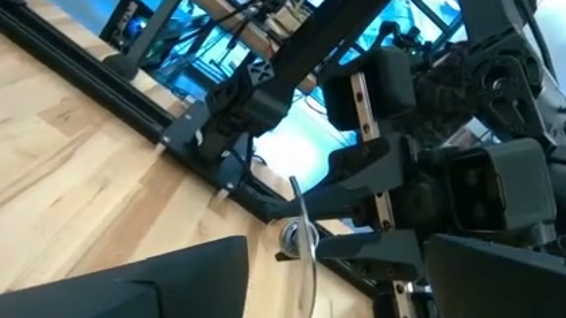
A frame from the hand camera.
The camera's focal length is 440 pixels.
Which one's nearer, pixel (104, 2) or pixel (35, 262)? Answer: pixel (35, 262)
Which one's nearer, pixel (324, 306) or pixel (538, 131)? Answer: pixel (538, 131)
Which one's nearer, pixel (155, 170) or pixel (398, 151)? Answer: pixel (398, 151)
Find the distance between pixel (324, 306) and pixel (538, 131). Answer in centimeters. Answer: about 38.2 centimeters
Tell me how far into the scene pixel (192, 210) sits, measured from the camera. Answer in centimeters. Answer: about 55.8 centimeters
